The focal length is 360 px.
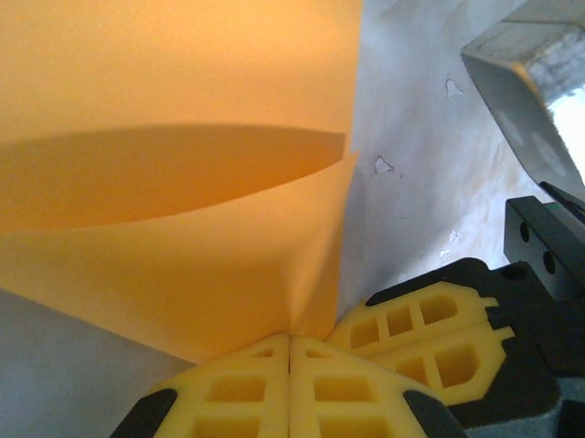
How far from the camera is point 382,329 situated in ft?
0.354

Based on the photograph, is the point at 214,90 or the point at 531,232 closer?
the point at 214,90

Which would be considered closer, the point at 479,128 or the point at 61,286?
the point at 61,286

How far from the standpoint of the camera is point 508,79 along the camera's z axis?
5.9 cm

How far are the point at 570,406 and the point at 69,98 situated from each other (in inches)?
4.20

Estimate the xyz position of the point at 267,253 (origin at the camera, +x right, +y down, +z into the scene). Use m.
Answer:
(-0.004, 0.007, 0.079)

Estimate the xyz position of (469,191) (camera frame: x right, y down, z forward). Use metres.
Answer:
(0.092, -0.016, 0.180)

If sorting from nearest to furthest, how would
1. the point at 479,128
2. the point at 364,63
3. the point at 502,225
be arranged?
the point at 364,63
the point at 479,128
the point at 502,225

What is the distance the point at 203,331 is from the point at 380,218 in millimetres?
77

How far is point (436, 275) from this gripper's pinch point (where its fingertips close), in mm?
53

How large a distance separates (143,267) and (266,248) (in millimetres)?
26

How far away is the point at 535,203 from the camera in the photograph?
117 millimetres

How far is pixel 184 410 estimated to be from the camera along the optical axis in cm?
5.8

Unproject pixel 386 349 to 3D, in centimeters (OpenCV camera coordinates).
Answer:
(2.8, 3.6, 10.0)

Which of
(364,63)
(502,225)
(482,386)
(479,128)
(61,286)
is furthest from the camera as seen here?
(502,225)

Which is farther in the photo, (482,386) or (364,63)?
(364,63)

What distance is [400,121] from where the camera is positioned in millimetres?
121

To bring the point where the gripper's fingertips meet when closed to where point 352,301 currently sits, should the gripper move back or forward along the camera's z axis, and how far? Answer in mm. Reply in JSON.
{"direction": "forward", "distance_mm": 34}

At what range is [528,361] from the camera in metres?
0.075

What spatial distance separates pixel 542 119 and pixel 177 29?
6.2 cm

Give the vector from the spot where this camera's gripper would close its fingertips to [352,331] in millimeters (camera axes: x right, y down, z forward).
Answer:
(20, 1, 21)

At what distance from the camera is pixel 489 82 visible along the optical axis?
0.226 feet

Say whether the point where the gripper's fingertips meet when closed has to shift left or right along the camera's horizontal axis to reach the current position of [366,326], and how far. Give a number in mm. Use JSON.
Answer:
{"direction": "right", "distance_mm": 25}

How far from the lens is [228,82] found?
0.073 meters

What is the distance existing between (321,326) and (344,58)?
0.253 feet

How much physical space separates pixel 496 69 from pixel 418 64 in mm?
65

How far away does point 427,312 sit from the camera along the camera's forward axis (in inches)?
4.24
